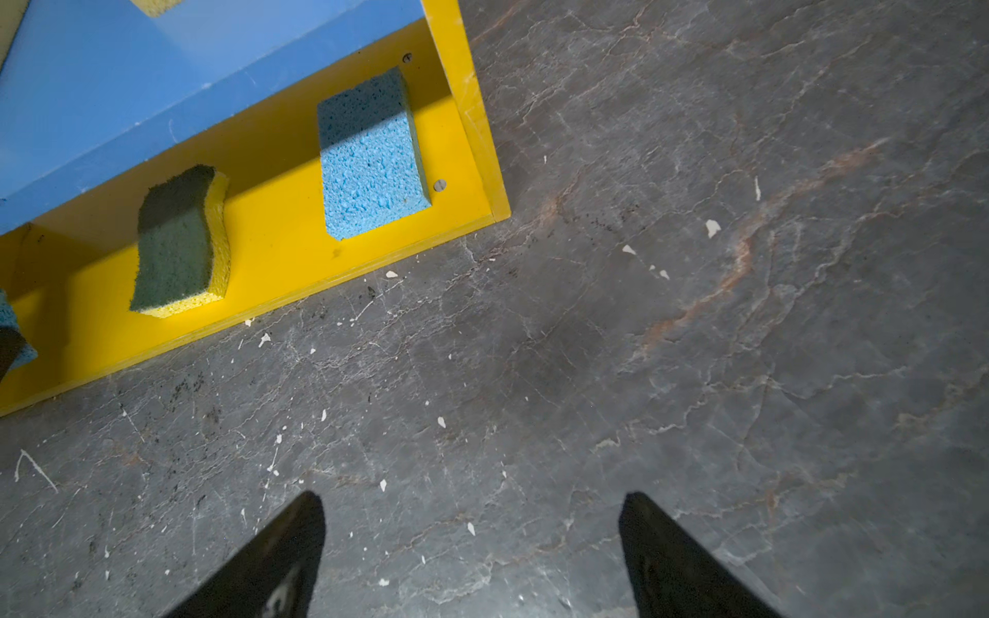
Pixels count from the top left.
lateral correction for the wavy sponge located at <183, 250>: left
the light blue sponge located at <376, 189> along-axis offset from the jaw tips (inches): 8
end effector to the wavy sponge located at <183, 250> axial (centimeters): 19
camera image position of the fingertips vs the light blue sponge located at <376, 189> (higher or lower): lower
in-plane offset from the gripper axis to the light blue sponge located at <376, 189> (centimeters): left by 7 / up by 5
